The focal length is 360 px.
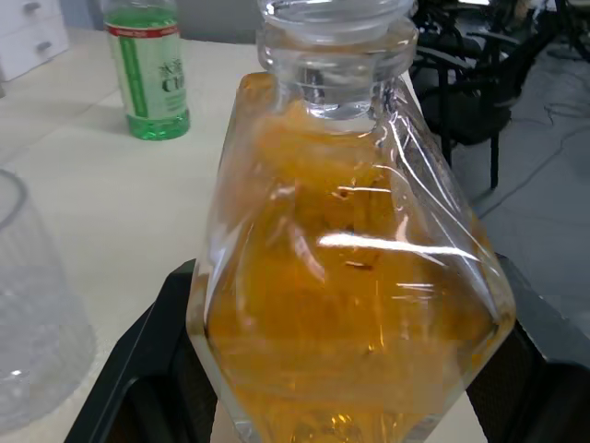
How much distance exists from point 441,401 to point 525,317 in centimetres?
2.2

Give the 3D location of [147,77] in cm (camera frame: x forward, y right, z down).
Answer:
(32.9, -13.1, -12.5)

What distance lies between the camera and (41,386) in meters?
0.15

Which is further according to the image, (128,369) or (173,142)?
(173,142)

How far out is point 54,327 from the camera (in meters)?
0.15

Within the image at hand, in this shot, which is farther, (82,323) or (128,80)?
(128,80)

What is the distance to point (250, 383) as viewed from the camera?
2.51 inches

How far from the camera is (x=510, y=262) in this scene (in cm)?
6.9

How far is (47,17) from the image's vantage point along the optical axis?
1.722ft

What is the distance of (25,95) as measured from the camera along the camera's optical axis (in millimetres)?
431

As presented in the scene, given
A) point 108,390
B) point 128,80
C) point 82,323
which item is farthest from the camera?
point 128,80

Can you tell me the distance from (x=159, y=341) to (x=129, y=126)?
1.178ft

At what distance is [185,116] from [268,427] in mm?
350

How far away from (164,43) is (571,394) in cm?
35.6

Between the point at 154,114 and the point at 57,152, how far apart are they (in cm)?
9.5

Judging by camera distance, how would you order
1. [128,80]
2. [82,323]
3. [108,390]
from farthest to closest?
[128,80], [82,323], [108,390]

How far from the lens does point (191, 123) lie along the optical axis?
0.40m

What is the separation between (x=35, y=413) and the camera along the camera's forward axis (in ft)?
0.52

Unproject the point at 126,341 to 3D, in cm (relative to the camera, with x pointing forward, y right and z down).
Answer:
(6.1, -2.8, 2.1)

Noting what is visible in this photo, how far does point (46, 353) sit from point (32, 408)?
0.088 feet

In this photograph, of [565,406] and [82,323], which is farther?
[82,323]

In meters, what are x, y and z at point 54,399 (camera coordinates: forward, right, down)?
(0.164, -0.108, 0.082)

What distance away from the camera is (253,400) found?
6.6 centimetres
